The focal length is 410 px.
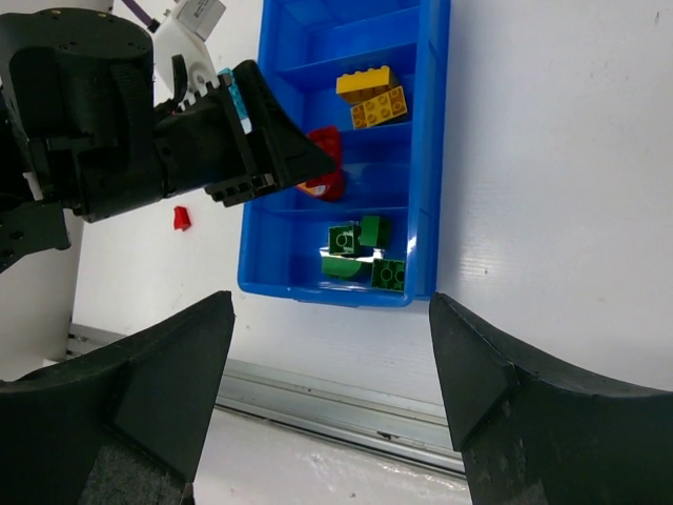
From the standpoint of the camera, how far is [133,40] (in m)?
0.217

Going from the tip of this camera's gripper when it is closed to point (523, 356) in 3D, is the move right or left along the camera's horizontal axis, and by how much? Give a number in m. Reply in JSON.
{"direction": "right", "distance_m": 0.044}

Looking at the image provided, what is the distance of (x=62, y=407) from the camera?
0.204 ft

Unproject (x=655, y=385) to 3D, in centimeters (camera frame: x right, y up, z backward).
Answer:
(25.3, -11.1, -33.3)

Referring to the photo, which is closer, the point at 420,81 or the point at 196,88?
the point at 196,88

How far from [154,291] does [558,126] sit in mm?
582

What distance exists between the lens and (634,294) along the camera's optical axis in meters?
0.345

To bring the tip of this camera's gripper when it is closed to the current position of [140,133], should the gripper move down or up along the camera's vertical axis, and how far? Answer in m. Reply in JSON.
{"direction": "up", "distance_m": 0.088}

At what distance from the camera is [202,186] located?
0.314 meters

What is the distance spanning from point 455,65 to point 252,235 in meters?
0.284

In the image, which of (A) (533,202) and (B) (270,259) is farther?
(B) (270,259)

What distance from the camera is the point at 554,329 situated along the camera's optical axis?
0.372m

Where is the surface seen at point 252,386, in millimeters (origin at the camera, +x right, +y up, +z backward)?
(-120, -177, -531)

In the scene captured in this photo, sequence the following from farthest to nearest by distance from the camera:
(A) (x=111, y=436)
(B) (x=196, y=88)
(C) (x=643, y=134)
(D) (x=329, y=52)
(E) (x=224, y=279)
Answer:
(E) (x=224, y=279) → (D) (x=329, y=52) → (C) (x=643, y=134) → (B) (x=196, y=88) → (A) (x=111, y=436)

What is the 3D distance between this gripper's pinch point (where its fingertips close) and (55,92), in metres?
0.181

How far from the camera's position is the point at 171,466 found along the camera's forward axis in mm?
101

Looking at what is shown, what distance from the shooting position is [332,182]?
458 mm

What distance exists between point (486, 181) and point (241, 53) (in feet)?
1.333

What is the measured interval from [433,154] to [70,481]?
398 millimetres

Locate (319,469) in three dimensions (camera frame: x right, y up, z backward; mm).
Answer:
(-30, -249, -462)

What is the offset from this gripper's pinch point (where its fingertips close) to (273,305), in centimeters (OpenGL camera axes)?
(-8.5, -5.2, -37.2)

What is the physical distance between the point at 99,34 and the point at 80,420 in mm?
216

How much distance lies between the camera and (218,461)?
20.92 inches

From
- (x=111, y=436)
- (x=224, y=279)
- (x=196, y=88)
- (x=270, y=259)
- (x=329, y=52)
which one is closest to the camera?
(x=111, y=436)

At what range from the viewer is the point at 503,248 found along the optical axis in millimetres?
399

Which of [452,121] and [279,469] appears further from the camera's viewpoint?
[279,469]

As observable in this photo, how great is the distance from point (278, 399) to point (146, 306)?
0.899 ft
